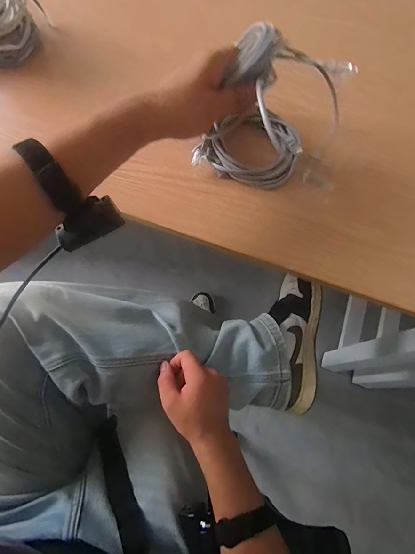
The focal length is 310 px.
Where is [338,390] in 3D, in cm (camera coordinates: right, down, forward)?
(49.5, 42.9, 118.8)

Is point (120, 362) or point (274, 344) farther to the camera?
point (274, 344)

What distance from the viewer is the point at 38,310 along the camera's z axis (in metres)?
0.404

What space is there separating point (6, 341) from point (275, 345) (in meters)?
0.381

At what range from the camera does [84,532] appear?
0.392 metres

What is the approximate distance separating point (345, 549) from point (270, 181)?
0.483m

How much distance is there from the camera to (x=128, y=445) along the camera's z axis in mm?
478

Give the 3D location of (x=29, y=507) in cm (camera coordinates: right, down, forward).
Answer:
(-23.3, 30.1, 41.2)

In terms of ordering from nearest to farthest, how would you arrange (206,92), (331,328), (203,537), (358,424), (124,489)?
(206,92), (203,537), (124,489), (331,328), (358,424)

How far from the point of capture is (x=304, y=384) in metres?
0.518

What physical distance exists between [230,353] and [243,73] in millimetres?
373

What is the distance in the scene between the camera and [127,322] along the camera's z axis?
17.94 inches

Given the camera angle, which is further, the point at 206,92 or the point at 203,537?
the point at 203,537

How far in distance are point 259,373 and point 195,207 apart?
0.903 feet

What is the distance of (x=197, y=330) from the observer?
50.4 cm

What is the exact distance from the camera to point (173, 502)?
445 millimetres

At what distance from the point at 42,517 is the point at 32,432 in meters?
0.105

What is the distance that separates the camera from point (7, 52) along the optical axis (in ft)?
1.546

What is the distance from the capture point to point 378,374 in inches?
34.02

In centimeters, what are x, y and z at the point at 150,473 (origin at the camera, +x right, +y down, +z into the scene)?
(-8.2, 28.3, 45.4)

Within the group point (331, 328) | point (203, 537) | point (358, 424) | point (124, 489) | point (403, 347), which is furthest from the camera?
point (358, 424)

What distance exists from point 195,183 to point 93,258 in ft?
2.609
